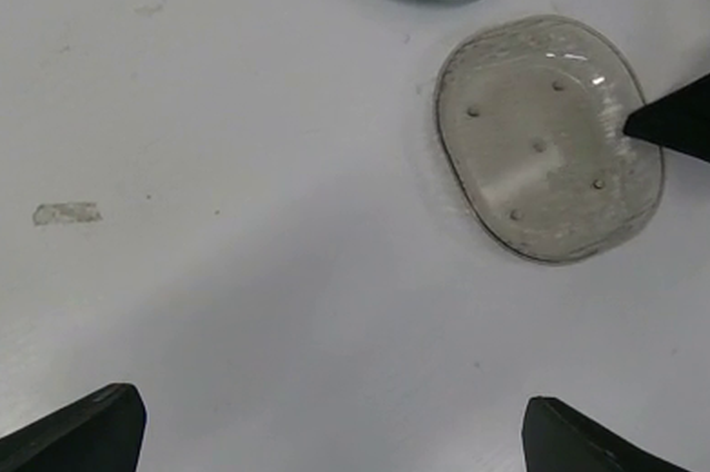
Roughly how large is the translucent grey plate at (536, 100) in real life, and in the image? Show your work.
True span ~ 14.9 cm
Edge pixels: (505, 25), (596, 253)
Apparent span = sqrt((596 - 505)**2 + (253 - 25)**2) = 245 px
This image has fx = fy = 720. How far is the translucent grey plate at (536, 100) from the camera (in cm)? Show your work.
Depth = focal length * true span / apparent span = 720 * 14.9 / 245 = 43.8 cm
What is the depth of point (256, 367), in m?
0.365
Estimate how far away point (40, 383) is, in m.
0.332
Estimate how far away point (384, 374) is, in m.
0.386
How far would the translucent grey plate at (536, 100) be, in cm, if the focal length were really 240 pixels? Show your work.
Depth = focal length * true span / apparent span = 240 * 14.9 / 245 = 14.6 cm
